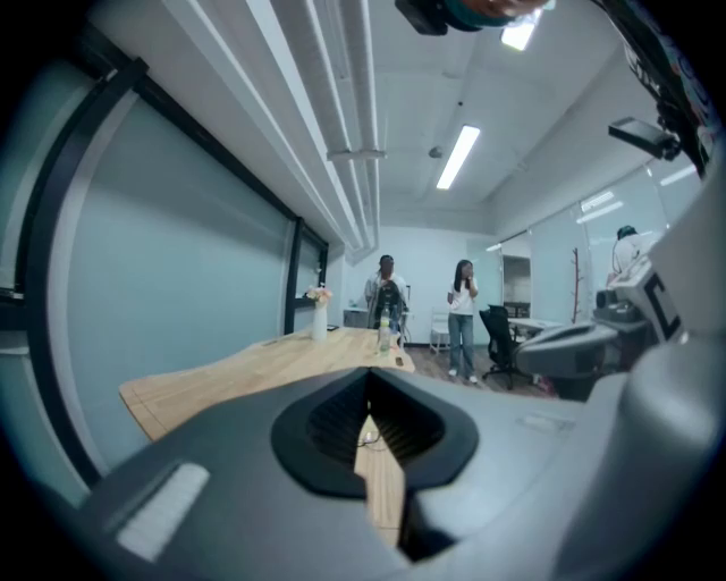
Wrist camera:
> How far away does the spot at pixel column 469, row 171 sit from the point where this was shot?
2.59 metres or so.
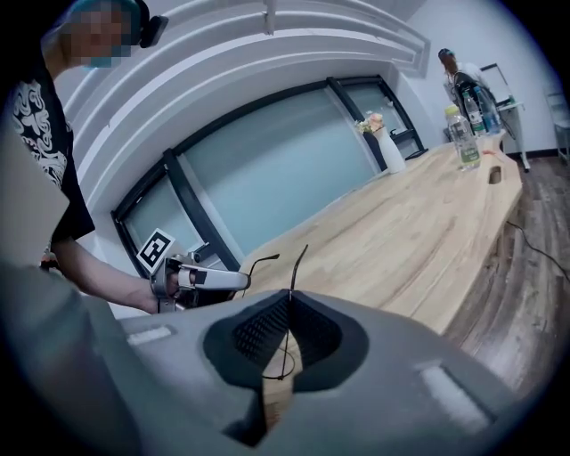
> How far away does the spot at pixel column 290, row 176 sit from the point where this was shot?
1.02 metres or so.
